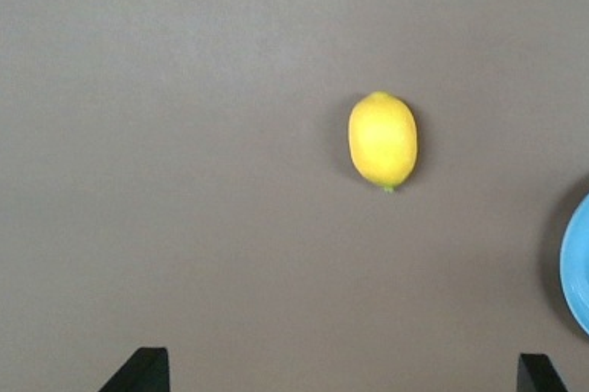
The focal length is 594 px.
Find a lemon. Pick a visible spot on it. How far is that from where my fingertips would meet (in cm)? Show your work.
Where the fingertips would meet: at (344, 382), depth ~ 16.4 cm
Lemon: at (383, 139), depth ~ 52.1 cm
Ahead = object depth - fingertip depth = 52.1 - 16.4 = 35.7 cm
Right of the fingertips ~ 1.2 cm
Down from the fingertips ~ -7.9 cm
Distance = sqrt(ahead**2 + right**2 + down**2) = sqrt(35.7**2 + 1.2**2 + (-7.9)**2) = 36.6 cm
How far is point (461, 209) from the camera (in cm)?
58.7
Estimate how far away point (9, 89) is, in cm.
59.5
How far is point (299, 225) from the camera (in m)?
0.597
